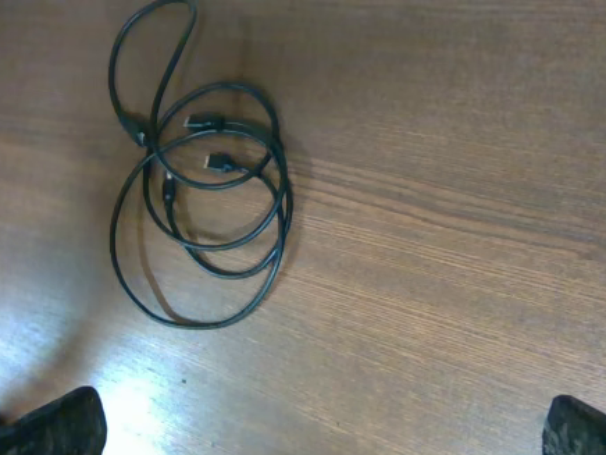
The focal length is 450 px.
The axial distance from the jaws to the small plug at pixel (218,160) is 35.0 cm.
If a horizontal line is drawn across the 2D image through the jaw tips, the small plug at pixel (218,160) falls above it.
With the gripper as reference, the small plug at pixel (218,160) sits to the left.
